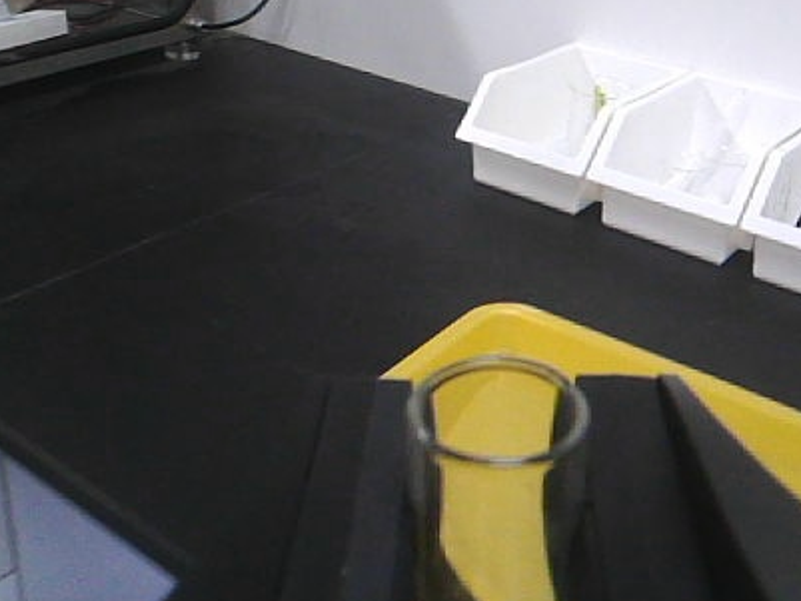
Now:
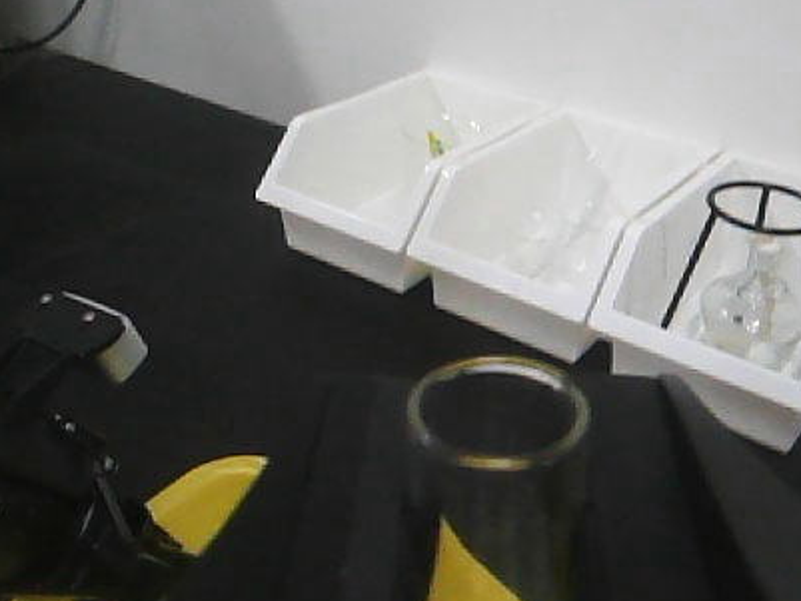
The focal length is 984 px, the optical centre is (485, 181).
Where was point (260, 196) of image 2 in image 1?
[460, 136]
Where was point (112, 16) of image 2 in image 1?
[290, 2]
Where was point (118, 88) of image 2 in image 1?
[297, 62]
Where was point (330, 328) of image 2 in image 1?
[526, 234]
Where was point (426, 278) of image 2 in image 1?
[595, 201]
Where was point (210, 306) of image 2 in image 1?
[429, 216]
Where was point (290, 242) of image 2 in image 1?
[478, 177]
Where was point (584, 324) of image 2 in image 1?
[736, 227]
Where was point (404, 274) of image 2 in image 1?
[577, 198]
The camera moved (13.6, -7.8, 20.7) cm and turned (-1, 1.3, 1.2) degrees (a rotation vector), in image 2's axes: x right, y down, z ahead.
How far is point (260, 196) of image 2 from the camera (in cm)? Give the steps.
In image 1: (460, 136)
Lens distortion: small
With the camera's turn undone = (460, 136) rotated by (1, -1.3, -1.2) degrees = (436, 119)
Shift in x = 436 - 260 = 176 px
Pixels from centre = 436 - 485 = -49 px
Depth = (focal length · move right - pixels from centre · move ahead) / shift = (984 · 13.6 - (-49) · 20.7) / 176 = (13382.4 - (-1014.3)) / 176 = 14396.7 / 176 = 81.8 cm
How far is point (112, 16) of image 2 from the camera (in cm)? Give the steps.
In image 1: (290, 2)
Lens distortion: small
With the camera's turn undone = (290, 2) rotated by (1, -1.3, -1.2) degrees = (262, -12)
Shift in x = 262 - 112 = 150 px
Pixels from centre = 262 - 485 = -223 px
Depth = (focal length · move right - pixels from centre · move ahead) / shift = (984 · 13.6 - (-223) · 20.7) / 150 = (13382.4 - (-4616.1)) / 150 = 17998.5 / 150 = 120.0 cm
